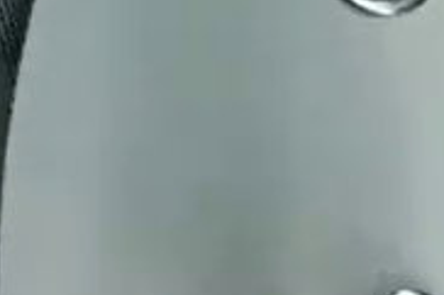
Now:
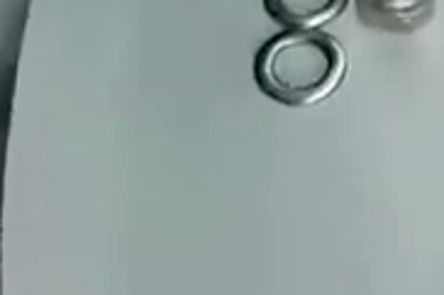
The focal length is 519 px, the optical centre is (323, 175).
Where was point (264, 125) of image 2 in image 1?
[340, 36]
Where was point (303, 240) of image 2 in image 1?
[382, 170]
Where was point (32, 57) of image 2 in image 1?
out of view
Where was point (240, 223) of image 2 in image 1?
[305, 145]
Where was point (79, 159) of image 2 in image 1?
[110, 63]
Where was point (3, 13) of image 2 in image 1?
out of view
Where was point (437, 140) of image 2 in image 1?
out of view
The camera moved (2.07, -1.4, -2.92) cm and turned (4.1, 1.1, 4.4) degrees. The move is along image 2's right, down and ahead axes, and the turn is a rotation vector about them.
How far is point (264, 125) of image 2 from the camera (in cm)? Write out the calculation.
Same point in image 1: (340, 36)
Lens distortion: small
Corrected for the turn = (340, 36) rotated by (-4.1, -1.1, -4.4) degrees = (321, 75)
Shift in x = 321 - 264 = 57 px
Pixels from centre = 321 - 323 = -2 px
Depth = (focal length * move right - pixels from centre * move ahead) / shift = (519 * 2.07 - (-2) * (-2.92)) / 57 = (1074.33 - 5.84) / 57 = 1068.49 / 57 = 18.7 cm
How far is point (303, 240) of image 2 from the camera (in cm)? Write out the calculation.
Same point in image 1: (382, 170)
Lens distortion: small
Corrected for the turn = (382, 170) rotated by (-4.1, -1.1, -4.4) degrees = (373, 203)
Shift in x = 373 - 303 = 70 px
Pixels from centre = 373 - 323 = 50 px
Depth = (focal length * move right - pixels from centre * move ahead) / shift = (519 * 2.07 - 50 * (-2.92)) / 70 = (1074.33 - (-146)) / 70 = 1220.33 / 70 = 17.4 cm
